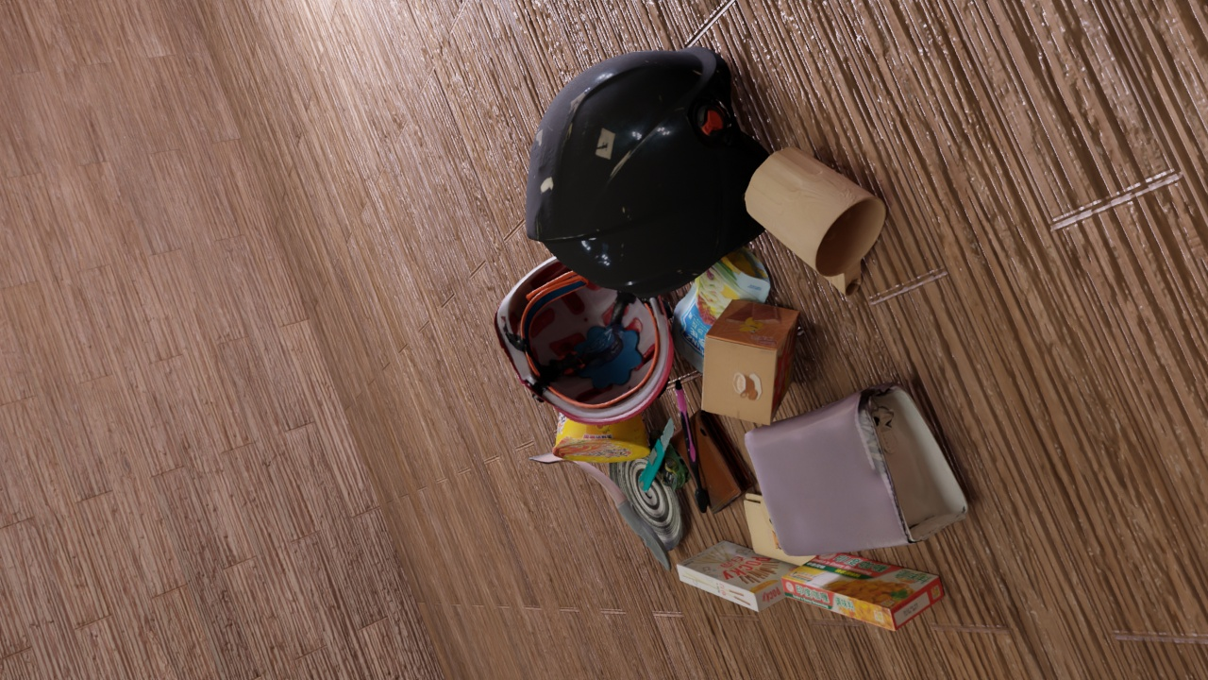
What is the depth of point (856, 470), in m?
0.813
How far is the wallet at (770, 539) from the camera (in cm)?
104.2
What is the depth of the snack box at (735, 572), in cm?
109.0
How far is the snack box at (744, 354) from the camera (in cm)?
92.1
